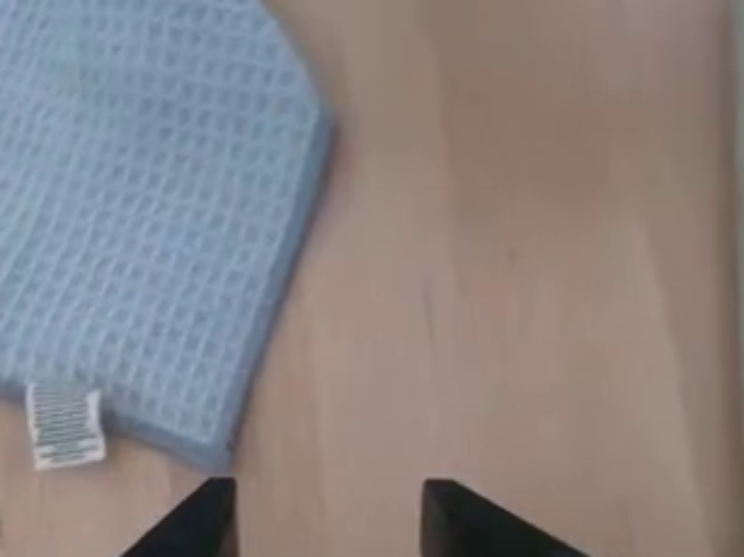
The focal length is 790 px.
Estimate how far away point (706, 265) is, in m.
0.194
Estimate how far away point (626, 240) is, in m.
0.201
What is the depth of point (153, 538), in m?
0.085
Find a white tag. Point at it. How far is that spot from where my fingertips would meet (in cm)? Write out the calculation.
Where the fingertips would meet: at (334, 524), depth ≈ 10.9 cm
White tag: at (59, 403), depth ≈ 23.7 cm
Ahead = object depth - fingertip depth = 23.7 - 10.9 = 12.8 cm
Right of the fingertips ≈ -7.0 cm
Down from the fingertips ≈ -1.5 cm
Distance = sqrt(ahead^2 + right^2 + down^2) = sqrt(12.8^2 + (-7.0)^2 + (-1.5)^2) = 14.7 cm
